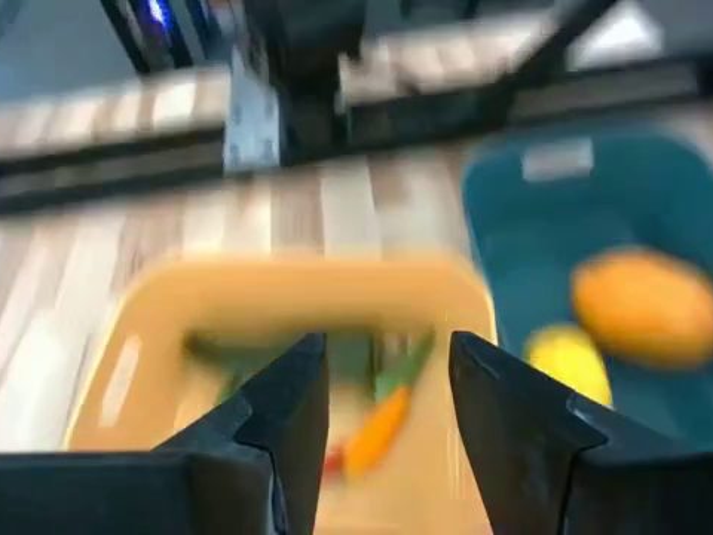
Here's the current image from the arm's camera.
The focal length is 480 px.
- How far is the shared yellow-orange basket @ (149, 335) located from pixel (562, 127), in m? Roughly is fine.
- Around 0.38 m.
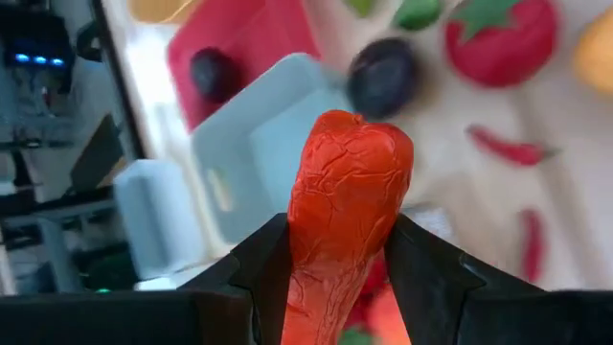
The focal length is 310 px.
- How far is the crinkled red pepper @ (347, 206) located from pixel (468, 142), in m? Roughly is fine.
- Around 0.21 m.
